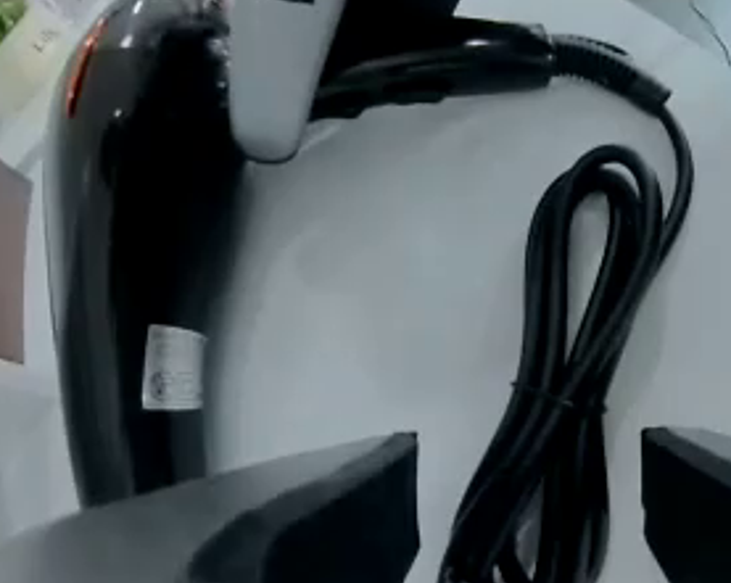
(1) What's the range from the camera to the spot at pixel (x=170, y=370)? (Unit: inches)
Solution: 5.6 inches
(2) From this vantage point, how far off is the spot at pixel (x=312, y=212)? (Unit: inches)
Solution: 7.2 inches
(3) From the camera's point of view, which is nearer: the spot at pixel (x=389, y=135) or the spot at pixel (x=592, y=296)?
Solution: The spot at pixel (x=592, y=296)
(4) Depth estimate for the spot at pixel (x=307, y=338), please. (Unit: inches)
Solution: 6.4 inches
(5) How far into the scene is the spot at pixel (x=608, y=143), counting from the camera? (Unit: inches)
Solution: 5.2 inches
